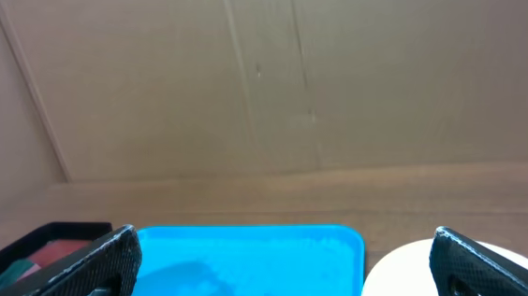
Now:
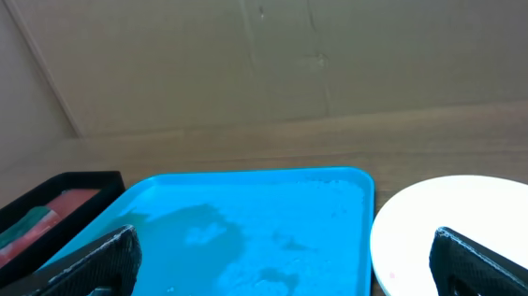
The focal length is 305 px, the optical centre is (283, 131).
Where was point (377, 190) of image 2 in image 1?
[367, 251]
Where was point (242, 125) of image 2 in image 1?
[236, 176]
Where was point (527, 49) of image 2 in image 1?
[503, 114]
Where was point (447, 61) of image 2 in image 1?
[431, 122]
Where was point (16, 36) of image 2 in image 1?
[19, 82]
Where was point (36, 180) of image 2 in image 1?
[21, 228]
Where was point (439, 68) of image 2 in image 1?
[424, 128]
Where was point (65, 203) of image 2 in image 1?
[49, 255]
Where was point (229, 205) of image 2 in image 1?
[221, 263]
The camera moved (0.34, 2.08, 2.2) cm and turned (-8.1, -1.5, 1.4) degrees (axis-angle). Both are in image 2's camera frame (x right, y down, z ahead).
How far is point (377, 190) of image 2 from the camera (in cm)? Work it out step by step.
Match in image 1: (367, 251)
Lens distortion: small
With the camera's turn undone = (367, 251) rotated by (8.1, 1.5, -1.4) degrees = (374, 202)
Parallax in y = 202 − 190 = 12 px
Pixels from centre = 202 − 131 = 71 px
Depth = (focal length × move down − pixels from centre × move ahead) ÷ parallax = (305 × 2.08 − 71 × 2.2) ÷ 12 = (634.4 − 156.2) ÷ 12 = 478.2 ÷ 12 = 39.9 cm
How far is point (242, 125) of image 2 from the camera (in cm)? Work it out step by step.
Match in image 1: (236, 176)
Lens distortion: small
With the camera's turn undone = (236, 176) rotated by (8.1, 1.5, -1.4) degrees = (245, 133)
Parallax in y = 133 − 125 = 8 px, too small to triangulate
Depth by eye ≈ 72.2 cm
